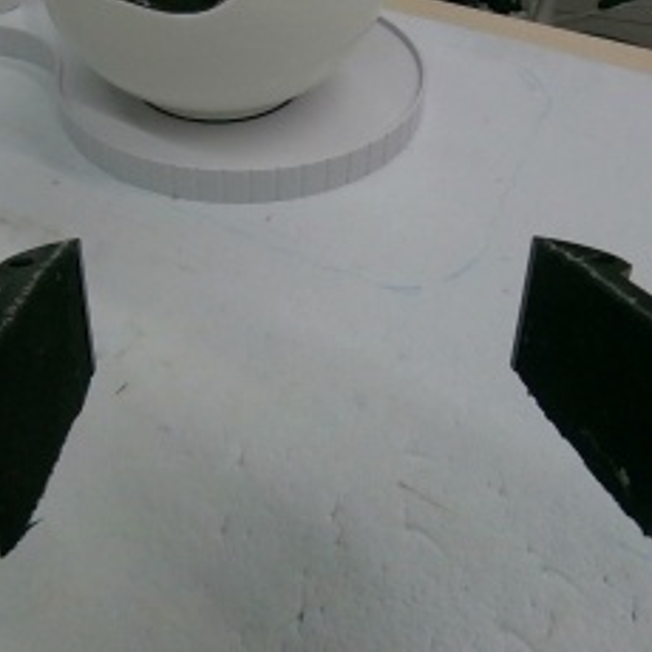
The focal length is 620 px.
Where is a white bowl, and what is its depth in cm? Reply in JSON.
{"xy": [214, 38], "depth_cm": 19.6}
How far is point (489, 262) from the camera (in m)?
0.22
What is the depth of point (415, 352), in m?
0.19
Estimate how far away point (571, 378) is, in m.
0.10
